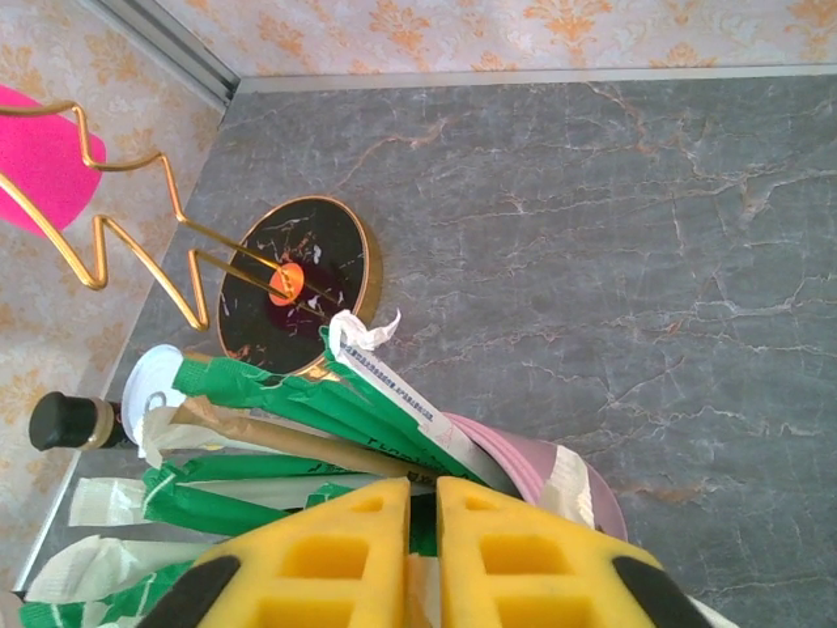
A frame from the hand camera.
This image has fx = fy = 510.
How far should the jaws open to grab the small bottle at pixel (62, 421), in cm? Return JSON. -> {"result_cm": 3.8}
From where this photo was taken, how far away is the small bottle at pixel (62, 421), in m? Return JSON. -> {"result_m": 0.355}
